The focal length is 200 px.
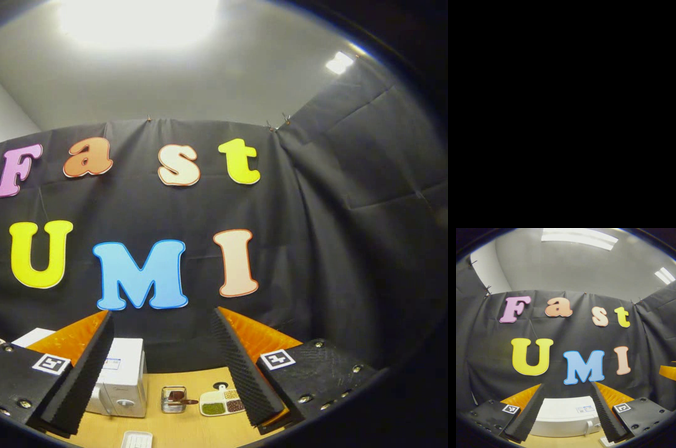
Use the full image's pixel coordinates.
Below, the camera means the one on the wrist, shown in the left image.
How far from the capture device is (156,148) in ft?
2.51

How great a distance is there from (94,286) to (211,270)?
0.42 m

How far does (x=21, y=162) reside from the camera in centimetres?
50.2

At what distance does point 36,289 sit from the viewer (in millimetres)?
430

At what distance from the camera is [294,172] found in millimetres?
938

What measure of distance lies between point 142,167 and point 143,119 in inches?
13.94

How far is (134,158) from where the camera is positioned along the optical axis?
71.2 cm

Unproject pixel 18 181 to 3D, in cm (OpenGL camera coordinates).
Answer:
(-84.1, 22.8, -47.9)

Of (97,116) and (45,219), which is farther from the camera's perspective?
(97,116)

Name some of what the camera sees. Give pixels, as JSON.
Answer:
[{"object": "microwave", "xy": [124, 379]}, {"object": "wooden table", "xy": [188, 430]}, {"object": "small white ribbed tray", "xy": [137, 440]}]

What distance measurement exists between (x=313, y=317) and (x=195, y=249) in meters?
0.62

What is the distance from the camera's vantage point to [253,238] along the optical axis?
792 millimetres

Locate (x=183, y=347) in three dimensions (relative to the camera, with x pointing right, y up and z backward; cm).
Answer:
(-10.5, -50.6, -57.8)

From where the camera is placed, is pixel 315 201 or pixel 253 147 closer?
pixel 315 201

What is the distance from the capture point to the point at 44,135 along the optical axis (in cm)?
56.8

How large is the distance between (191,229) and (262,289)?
38.7 cm

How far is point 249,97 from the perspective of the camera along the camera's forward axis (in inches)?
69.15

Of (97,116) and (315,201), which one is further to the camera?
(97,116)
